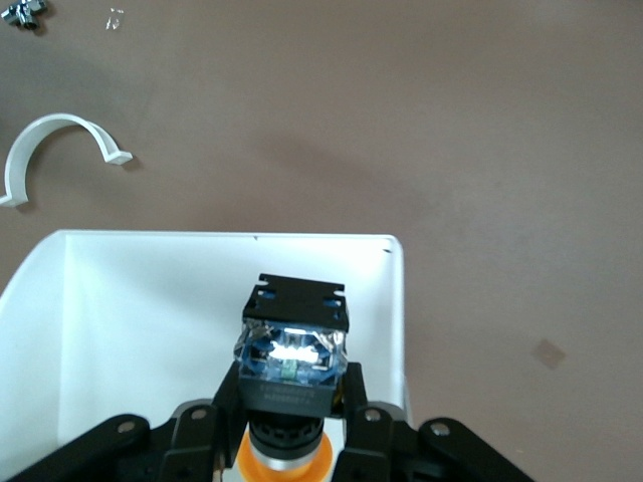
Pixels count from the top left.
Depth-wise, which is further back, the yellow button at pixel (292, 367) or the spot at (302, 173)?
spot at (302, 173)
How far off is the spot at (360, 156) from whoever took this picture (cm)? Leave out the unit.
46.9
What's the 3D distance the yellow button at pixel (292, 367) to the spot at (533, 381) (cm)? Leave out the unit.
40.8
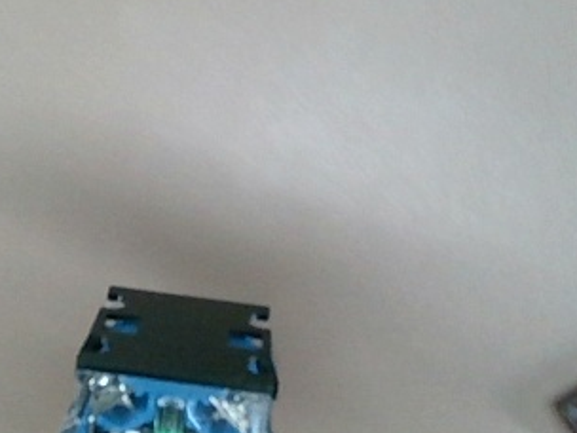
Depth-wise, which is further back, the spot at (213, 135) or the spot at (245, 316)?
spot at (213, 135)
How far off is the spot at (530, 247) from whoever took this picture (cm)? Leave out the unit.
33.9
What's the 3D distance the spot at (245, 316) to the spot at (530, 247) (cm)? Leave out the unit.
21.6
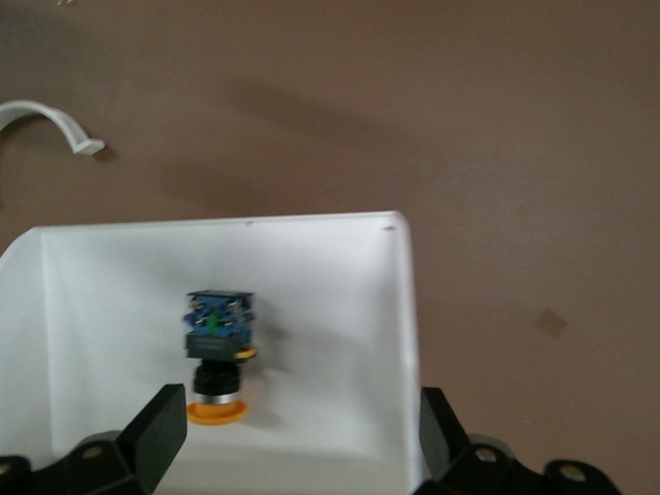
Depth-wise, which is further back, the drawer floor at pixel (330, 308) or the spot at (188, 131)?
spot at (188, 131)
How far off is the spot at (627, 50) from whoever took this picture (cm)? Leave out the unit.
41.5
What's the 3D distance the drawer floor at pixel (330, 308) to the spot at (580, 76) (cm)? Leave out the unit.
38.0
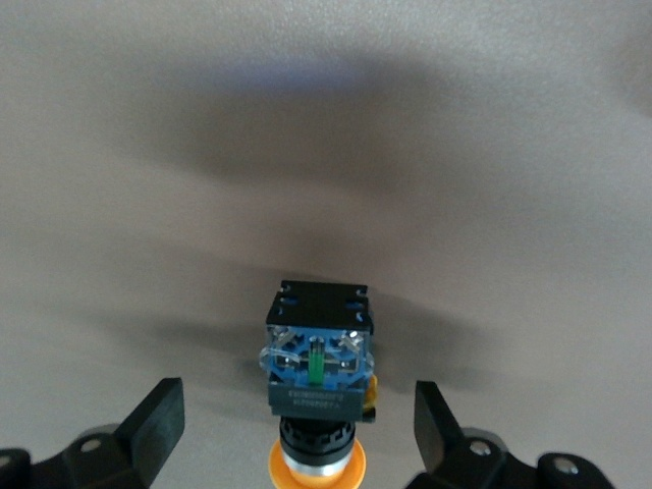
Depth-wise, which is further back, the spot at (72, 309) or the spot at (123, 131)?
spot at (72, 309)
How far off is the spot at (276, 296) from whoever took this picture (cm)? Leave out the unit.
13.7
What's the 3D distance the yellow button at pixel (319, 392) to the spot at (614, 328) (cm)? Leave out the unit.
11.1
